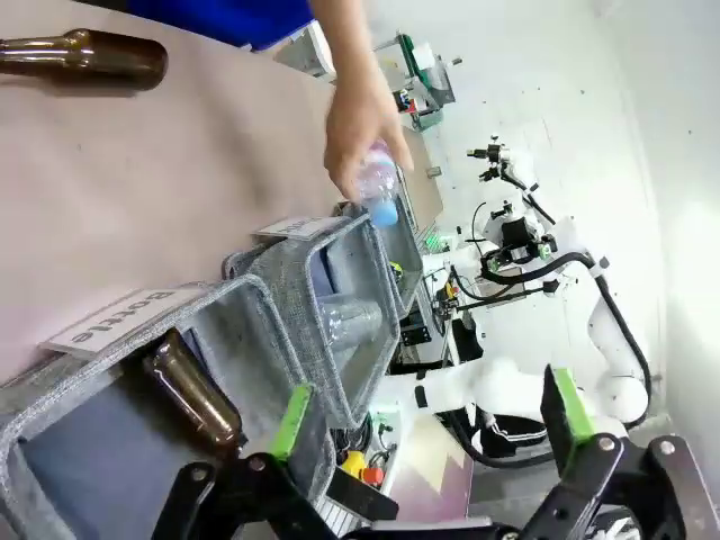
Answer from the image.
Give me the range from the camera to pixel (x=624, y=176). Answer in a sentence. Pixel (x=624, y=176) has a depth from the camera of 2.82 m.
How far off is pixel (x=493, y=324) from whoever took this picture? Answer in a sentence. Pixel (x=493, y=324) has a depth from the camera of 3.41 m.
Determine whether pixel (x=478, y=35) is located at a distance greater than 2.1 m from the camera. (yes/no) yes
Next: pixel (x=476, y=32) or pixel (x=97, y=81), which is closer to the camera? Answer in a sentence. Weighing pixel (x=476, y=32) against pixel (x=97, y=81) for camera distance, the nearer is pixel (x=97, y=81).
Say whether pixel (x=270, y=113) is located less than 0.3 m from the camera that shot this. (yes/no) no
how far away is pixel (x=476, y=32) from pixel (x=270, y=113)
Answer in a sentence. Taking depth into account, pixel (x=270, y=113) and pixel (x=476, y=32) are 3.02 m apart.
